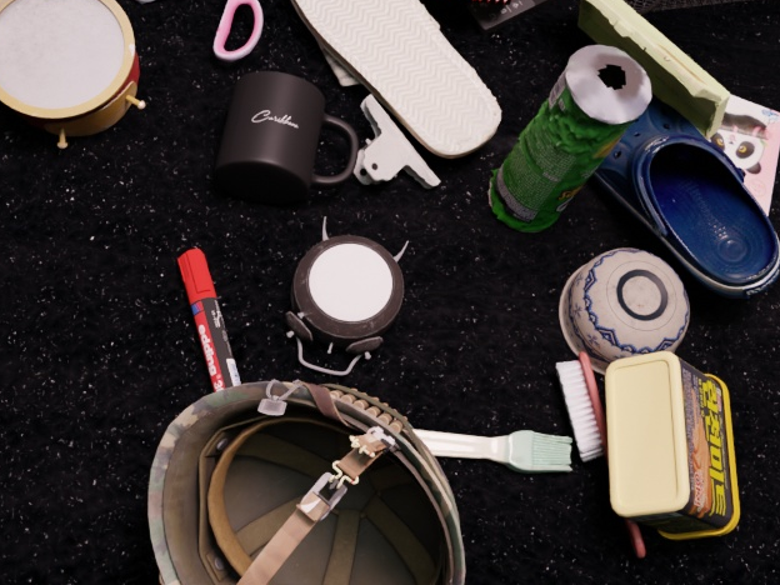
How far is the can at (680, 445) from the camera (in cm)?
92.3
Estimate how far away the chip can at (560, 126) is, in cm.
96.7
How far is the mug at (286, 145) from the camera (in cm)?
97.6
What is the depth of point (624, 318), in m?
0.977
